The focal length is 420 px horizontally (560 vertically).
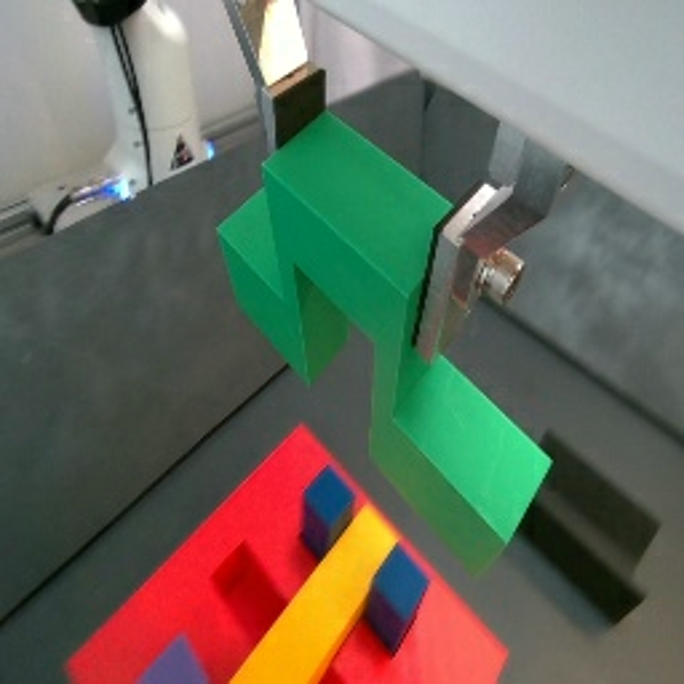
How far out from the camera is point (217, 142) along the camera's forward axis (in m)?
0.923

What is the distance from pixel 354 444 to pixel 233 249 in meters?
0.302

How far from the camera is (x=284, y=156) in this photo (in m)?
0.148

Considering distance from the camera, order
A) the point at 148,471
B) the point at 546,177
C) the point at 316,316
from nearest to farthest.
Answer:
the point at 546,177 < the point at 316,316 < the point at 148,471

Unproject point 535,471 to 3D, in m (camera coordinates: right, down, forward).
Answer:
(0.076, 0.036, 0.157)

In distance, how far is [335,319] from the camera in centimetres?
21.6

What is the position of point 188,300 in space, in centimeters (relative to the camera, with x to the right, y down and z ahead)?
(-15.9, -3.6, 45.8)

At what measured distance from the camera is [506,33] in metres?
0.061

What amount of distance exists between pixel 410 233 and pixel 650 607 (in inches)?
17.43

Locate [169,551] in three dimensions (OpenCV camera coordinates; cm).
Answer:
(-15.7, 14.8, 39.7)

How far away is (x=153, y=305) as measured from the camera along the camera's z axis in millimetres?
436

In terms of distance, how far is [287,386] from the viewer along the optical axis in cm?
51.9

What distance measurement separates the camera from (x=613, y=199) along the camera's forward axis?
56.4cm

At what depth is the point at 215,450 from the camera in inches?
18.19

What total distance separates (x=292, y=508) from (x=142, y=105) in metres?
0.423

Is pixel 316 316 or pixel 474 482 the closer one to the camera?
pixel 474 482

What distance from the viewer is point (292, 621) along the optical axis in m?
0.294

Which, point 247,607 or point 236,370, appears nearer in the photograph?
point 247,607

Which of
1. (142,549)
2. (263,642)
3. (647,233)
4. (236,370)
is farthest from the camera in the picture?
(647,233)

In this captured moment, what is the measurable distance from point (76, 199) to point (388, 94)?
1.583ft

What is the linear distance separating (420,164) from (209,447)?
1.581 feet

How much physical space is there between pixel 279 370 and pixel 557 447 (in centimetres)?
32.5

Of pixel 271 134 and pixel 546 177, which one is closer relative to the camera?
pixel 546 177
